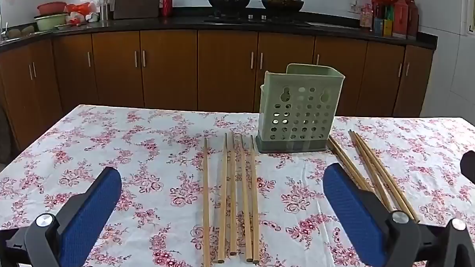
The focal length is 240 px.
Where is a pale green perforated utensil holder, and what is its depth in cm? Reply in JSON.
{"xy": [298, 100], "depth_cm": 37.2}
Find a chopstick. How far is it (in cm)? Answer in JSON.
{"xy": [244, 169], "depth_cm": 35.7}
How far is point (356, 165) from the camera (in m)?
0.366
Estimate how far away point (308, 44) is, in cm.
148.7
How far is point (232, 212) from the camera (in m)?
0.275
